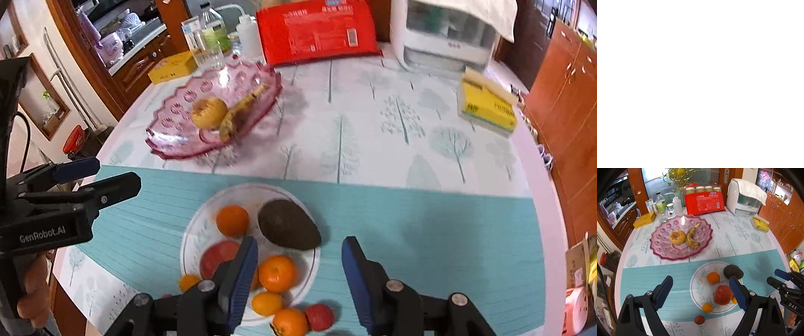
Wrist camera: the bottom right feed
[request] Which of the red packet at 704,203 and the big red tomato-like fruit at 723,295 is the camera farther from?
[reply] The red packet
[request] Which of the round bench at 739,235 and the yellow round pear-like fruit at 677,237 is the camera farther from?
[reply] The round bench
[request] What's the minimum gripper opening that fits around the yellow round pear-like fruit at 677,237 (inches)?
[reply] Around 2.8 inches
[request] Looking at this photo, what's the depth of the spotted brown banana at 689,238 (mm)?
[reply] Around 333 millimeters
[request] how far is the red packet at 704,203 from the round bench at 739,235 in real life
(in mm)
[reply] Around 297 millimeters
